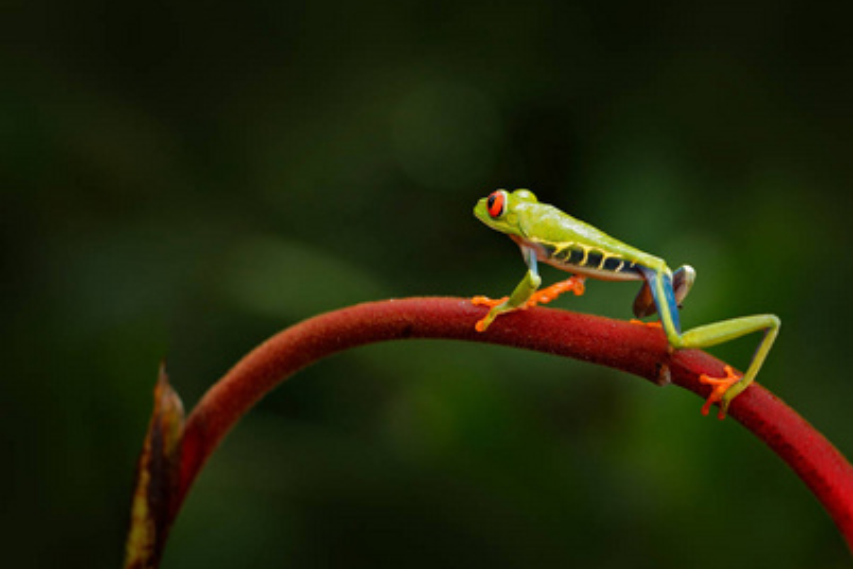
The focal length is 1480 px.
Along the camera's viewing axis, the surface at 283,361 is 304 mm out.
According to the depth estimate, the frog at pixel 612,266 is 329 mm from the camera.
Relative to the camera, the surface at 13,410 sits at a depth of 454 mm.
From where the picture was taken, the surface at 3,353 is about 465 mm away.
